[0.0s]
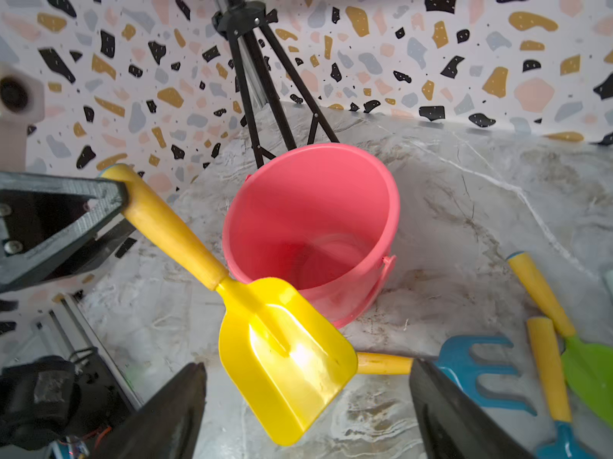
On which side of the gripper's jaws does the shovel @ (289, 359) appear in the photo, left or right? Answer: left
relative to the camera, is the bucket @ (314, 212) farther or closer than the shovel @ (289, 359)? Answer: farther
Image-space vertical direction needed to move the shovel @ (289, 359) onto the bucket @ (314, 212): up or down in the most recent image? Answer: up
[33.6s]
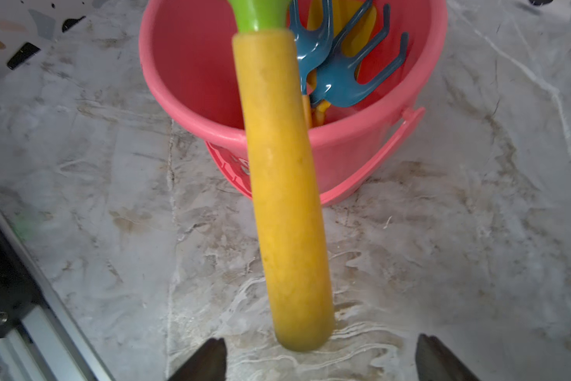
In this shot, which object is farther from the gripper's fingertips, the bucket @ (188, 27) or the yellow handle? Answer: bucket
